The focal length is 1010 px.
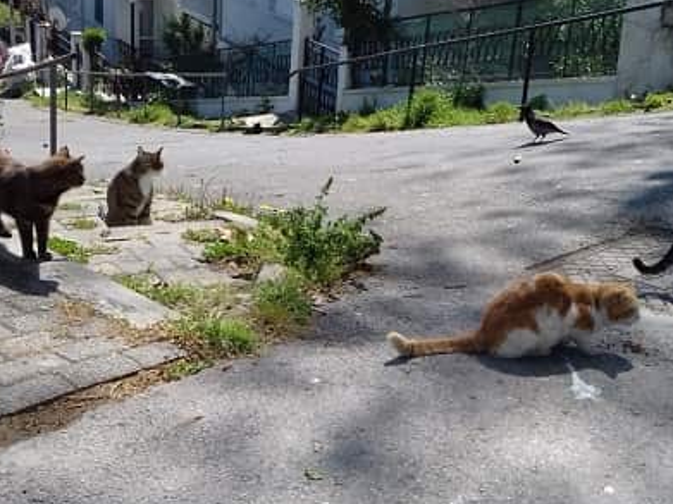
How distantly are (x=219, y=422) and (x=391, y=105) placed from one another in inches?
563

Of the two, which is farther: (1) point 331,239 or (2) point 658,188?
(2) point 658,188

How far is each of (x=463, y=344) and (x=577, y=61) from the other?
12.1m

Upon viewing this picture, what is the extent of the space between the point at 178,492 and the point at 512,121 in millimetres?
10639

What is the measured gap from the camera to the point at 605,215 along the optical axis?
269 inches

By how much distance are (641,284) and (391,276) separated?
1433mm

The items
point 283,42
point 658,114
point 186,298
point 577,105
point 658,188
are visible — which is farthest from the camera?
point 283,42

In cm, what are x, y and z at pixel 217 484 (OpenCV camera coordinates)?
(-42, 83, 361)

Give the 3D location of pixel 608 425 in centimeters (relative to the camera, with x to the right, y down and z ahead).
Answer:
(111, 71, 409)

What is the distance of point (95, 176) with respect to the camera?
10782 millimetres

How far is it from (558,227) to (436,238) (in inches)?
31.9

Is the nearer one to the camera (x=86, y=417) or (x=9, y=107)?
(x=86, y=417)

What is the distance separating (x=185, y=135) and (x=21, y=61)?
45.4 feet

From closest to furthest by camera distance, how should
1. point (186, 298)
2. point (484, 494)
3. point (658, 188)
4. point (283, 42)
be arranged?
point (484, 494), point (186, 298), point (658, 188), point (283, 42)

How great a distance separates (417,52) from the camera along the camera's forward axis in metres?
16.3

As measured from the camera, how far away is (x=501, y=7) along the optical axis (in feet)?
59.4

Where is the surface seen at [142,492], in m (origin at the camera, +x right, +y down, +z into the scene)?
(-0.68, 0.84, 3.54)

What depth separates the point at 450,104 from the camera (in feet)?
50.3

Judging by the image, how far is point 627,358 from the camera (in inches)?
186

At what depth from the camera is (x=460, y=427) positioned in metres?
4.06

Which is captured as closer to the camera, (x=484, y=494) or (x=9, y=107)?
(x=484, y=494)

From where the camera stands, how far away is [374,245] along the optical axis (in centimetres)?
606

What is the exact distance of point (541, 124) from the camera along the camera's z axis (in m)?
9.92
